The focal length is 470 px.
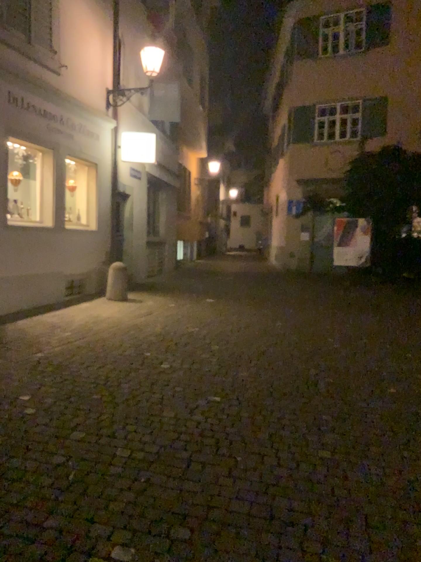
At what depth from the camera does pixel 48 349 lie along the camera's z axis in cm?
494

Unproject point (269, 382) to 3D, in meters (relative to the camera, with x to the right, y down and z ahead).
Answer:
(0.58, 1.03, 4.54)

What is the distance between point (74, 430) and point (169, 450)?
70 centimetres

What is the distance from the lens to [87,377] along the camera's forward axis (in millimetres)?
4270

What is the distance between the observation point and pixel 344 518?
8.30ft

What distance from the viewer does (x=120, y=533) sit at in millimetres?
2289

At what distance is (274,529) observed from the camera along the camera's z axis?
2.40 meters

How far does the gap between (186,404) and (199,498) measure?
1.29 m

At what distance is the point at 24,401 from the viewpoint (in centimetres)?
367

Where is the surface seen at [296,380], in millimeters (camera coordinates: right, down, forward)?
(856, 1039, 4668)

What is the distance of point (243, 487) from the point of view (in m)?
2.74

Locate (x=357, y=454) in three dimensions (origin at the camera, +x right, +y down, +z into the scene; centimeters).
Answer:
(101, 123, 323)

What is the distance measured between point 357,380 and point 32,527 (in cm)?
347

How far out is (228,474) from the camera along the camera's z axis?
2.87 metres

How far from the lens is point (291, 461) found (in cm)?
308
